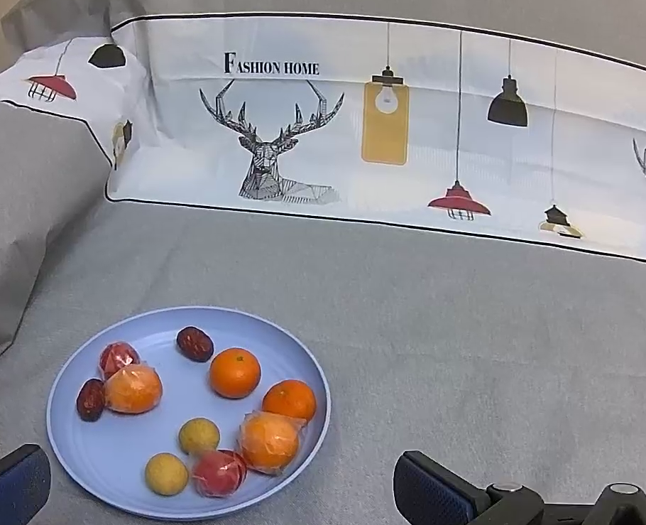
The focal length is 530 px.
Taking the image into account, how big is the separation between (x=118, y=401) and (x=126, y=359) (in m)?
0.036

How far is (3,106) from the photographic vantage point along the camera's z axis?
0.484m

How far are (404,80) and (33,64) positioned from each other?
481mm

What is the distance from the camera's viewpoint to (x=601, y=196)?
2.191 ft

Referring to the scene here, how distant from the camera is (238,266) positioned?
526 mm

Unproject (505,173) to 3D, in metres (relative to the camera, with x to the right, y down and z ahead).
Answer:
(0.246, -0.121, 0.678)

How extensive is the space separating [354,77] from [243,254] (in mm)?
303

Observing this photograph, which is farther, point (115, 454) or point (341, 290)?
point (341, 290)

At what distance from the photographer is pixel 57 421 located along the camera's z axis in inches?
12.59

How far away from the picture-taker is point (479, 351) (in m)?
0.443

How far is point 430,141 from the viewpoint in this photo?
0.685m

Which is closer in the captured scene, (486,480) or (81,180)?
(486,480)

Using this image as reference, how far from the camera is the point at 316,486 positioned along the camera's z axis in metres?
0.320

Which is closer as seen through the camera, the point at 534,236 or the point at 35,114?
the point at 35,114

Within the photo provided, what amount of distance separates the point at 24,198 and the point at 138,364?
19.1 centimetres

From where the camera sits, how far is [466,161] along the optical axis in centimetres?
68.3

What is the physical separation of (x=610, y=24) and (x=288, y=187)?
1.701ft

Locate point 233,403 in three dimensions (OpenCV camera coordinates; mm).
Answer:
(-63, 101, 369)

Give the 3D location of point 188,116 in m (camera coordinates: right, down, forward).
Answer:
(-0.179, -0.205, 0.703)

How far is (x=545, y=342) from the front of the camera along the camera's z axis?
0.455 metres

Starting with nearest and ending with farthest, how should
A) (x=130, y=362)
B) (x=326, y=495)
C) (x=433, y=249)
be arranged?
(x=326, y=495) → (x=130, y=362) → (x=433, y=249)

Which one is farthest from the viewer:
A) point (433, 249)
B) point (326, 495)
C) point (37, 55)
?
point (37, 55)

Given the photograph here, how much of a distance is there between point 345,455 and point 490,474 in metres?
0.103
